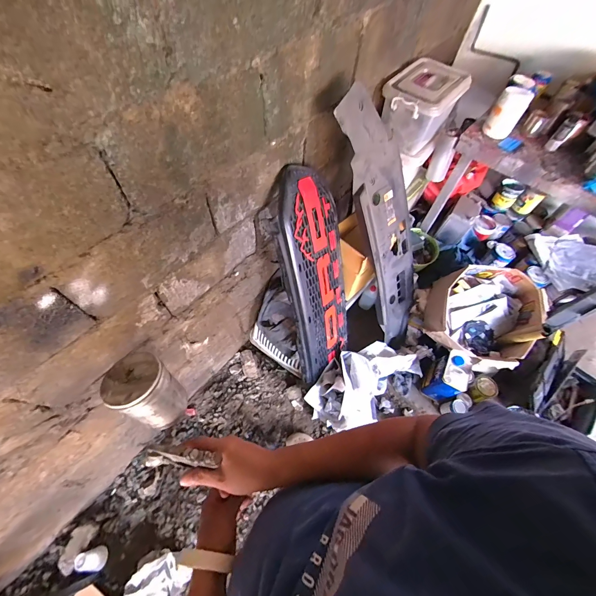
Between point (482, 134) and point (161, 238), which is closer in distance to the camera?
point (161, 238)

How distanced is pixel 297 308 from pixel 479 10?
5.437 feet

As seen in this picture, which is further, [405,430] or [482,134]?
[482,134]

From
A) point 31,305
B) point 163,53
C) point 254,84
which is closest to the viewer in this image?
point 163,53

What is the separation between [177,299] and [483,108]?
1.85m

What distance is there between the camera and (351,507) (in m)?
0.28

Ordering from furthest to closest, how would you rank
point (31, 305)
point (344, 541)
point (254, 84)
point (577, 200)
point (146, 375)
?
point (577, 200) → point (254, 84) → point (31, 305) → point (146, 375) → point (344, 541)

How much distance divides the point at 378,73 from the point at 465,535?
1299 millimetres

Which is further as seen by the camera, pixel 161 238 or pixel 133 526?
pixel 133 526

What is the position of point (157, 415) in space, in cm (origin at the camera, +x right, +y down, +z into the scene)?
(-19.6, 16.3, 40.0)

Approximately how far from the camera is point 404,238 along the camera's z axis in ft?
4.24

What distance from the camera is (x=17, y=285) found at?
0.54 metres

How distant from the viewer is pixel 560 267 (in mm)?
1389

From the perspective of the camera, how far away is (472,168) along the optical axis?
1.37m

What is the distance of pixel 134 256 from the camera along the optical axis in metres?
0.70

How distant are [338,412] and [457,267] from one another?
98.1cm

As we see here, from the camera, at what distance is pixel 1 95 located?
38.0 centimetres

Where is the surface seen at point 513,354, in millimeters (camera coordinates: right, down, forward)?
(927, 243, 1233)

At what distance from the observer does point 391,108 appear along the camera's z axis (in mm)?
1082

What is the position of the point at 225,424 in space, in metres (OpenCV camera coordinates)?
(-0.349, 0.614, 1.388)

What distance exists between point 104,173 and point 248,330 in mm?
1021

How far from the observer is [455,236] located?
1.50 m

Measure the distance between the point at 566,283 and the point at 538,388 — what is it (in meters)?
0.51
